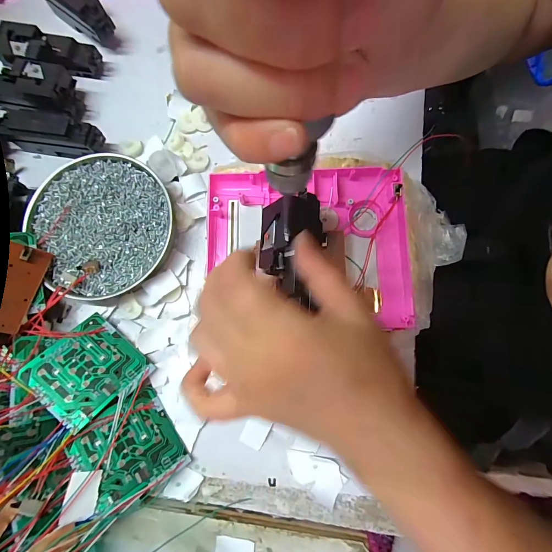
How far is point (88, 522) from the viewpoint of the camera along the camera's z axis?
0.219m

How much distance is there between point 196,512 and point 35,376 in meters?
0.168

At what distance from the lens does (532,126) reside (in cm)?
58.6

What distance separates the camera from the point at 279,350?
5.56 inches

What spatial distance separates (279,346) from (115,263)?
21.9 centimetres

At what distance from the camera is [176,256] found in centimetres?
29.5

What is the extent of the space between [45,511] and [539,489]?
2.091 ft

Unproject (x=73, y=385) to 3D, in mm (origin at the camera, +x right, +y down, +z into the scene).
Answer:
(-163, 89, 249)

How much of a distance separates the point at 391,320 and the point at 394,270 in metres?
0.041

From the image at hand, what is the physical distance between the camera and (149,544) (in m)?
0.241

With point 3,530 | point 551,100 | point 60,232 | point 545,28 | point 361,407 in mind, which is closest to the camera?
point 361,407

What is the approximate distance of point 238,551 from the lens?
241mm

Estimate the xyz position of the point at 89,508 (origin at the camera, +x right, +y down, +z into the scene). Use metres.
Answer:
(-0.134, 0.168, 0.222)

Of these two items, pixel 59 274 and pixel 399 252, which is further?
pixel 59 274

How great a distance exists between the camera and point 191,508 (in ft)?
0.827

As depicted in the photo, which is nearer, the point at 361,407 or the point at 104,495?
the point at 361,407

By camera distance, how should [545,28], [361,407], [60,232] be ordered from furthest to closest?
[60,232] → [545,28] → [361,407]

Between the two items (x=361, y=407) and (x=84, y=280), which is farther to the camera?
(x=84, y=280)

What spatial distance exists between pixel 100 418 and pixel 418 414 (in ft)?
0.783

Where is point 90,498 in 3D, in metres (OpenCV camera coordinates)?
(-0.135, 0.162, 0.225)

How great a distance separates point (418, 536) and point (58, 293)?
12.26 inches

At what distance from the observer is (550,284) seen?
21.1 cm

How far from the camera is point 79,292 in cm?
27.9
